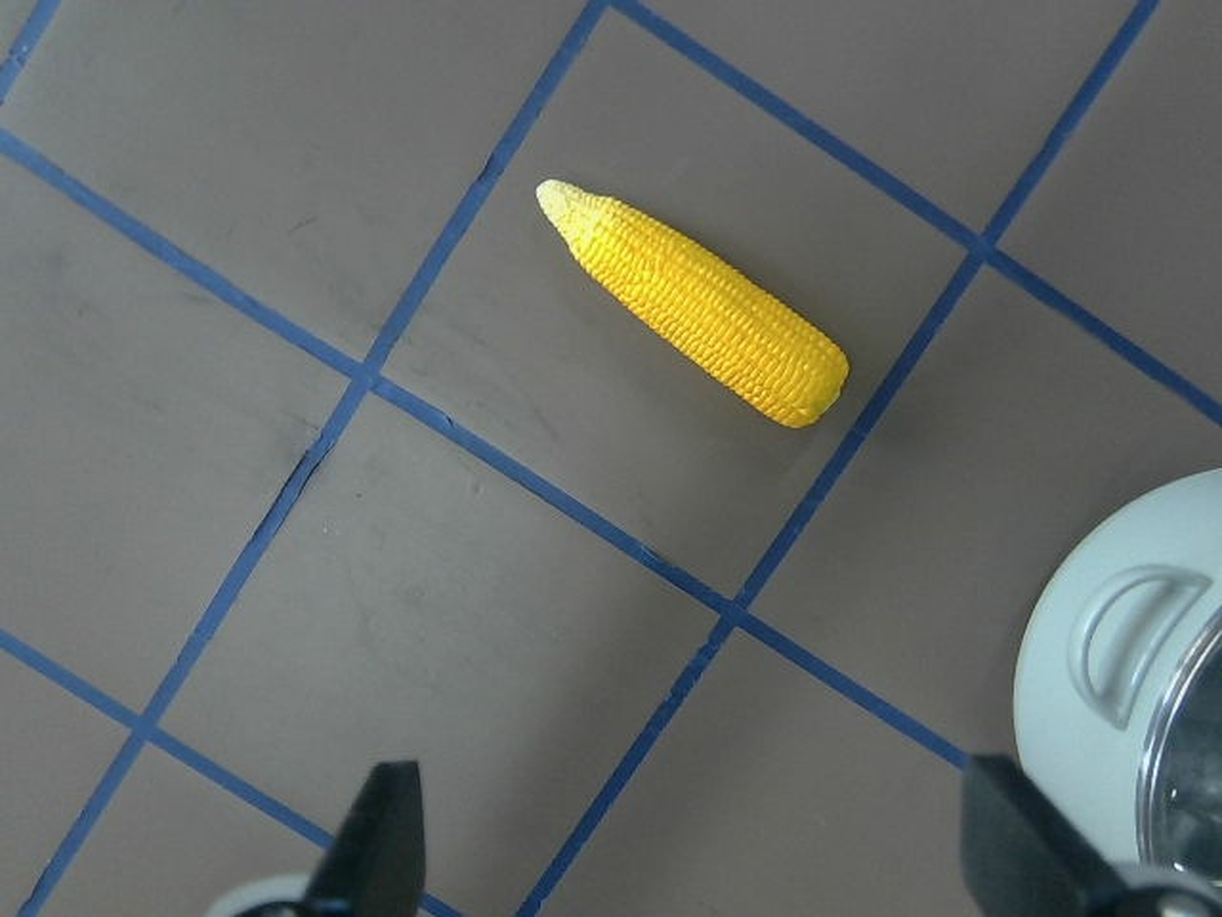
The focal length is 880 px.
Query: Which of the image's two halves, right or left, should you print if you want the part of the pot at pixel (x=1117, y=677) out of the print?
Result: left
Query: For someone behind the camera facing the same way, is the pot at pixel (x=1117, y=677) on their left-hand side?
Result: no
